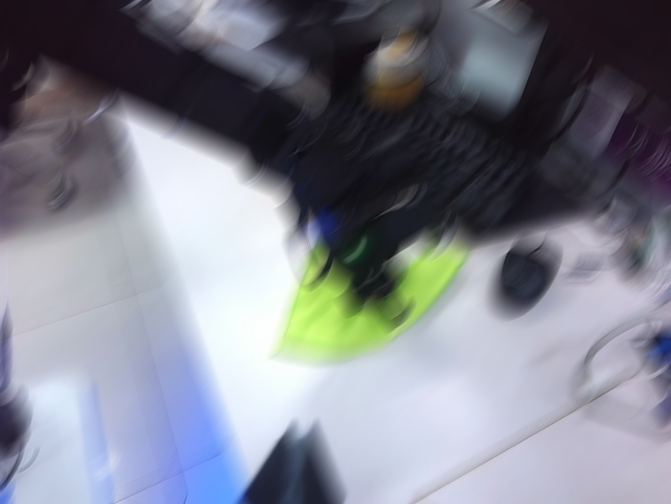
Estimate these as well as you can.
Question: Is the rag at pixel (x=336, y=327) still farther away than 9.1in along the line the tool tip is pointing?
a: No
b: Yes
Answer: b

